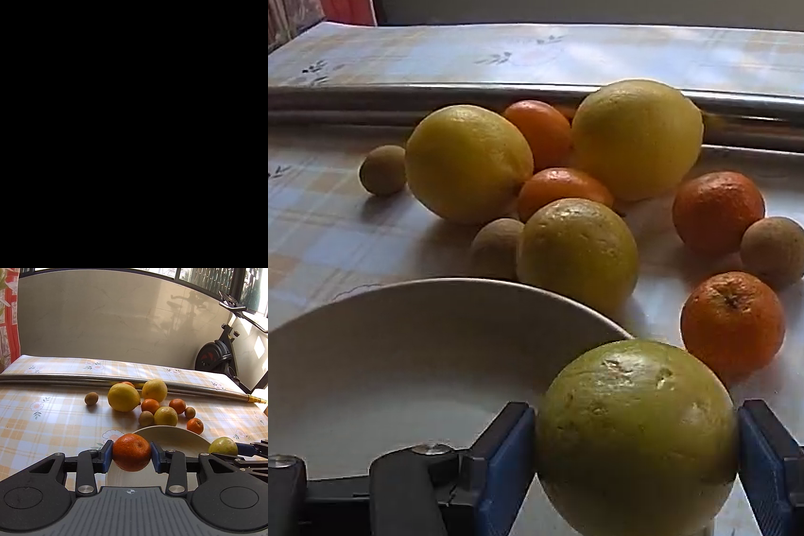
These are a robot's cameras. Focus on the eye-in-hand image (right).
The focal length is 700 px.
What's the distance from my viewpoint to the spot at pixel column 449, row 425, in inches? Close to 9.7 in.
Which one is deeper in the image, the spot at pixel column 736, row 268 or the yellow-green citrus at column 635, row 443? That's the spot at pixel column 736, row 268.
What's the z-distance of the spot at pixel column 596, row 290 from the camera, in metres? It's roughly 0.256 m from the lens.
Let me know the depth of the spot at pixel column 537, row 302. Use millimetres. It's 251 mm away.
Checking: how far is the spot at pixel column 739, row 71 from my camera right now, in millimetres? 427 mm, roughly.
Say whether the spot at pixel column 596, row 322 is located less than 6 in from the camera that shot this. No.
